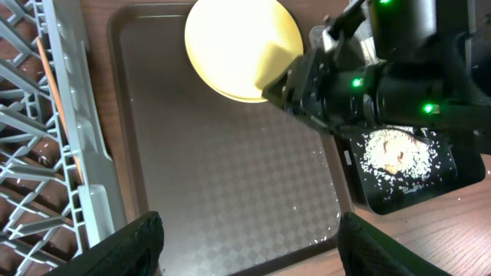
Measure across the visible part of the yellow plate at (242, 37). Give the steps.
Physical size ≈ 18.7 cm
Edge pixels: (186, 51), (302, 51)
Size in pixels = 302 − 186 = 116 px
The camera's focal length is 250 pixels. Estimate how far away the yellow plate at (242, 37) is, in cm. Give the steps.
Depth = focal length × physical size / size in pixels = 250 × 18.7 / 116 = 40.3 cm
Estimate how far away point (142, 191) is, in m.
0.313
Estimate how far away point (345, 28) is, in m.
0.264
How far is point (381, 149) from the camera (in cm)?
43.0
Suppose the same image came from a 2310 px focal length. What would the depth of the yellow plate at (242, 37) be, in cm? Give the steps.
Depth = focal length × physical size / size in pixels = 2310 × 18.7 / 116 = 372.4 cm
